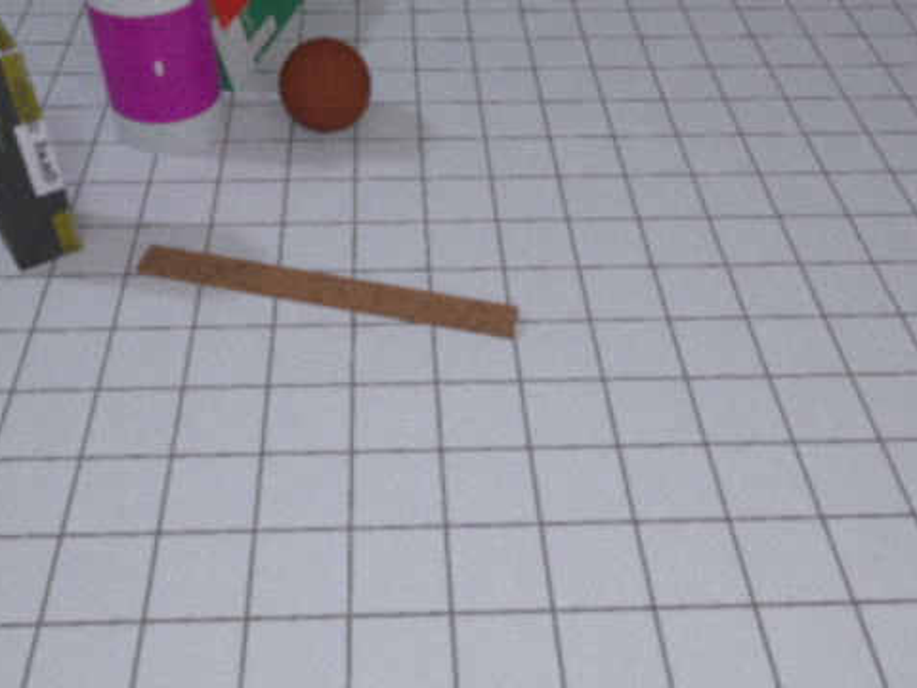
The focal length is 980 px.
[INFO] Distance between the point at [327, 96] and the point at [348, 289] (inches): 3.7 in
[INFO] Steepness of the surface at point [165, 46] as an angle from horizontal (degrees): 90°
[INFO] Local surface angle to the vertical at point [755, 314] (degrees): 90°
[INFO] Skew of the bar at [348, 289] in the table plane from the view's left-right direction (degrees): 12°
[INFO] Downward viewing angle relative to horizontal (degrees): 46°
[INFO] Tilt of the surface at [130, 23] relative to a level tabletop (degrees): 90°
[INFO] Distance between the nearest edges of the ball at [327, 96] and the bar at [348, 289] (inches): 3.1 in
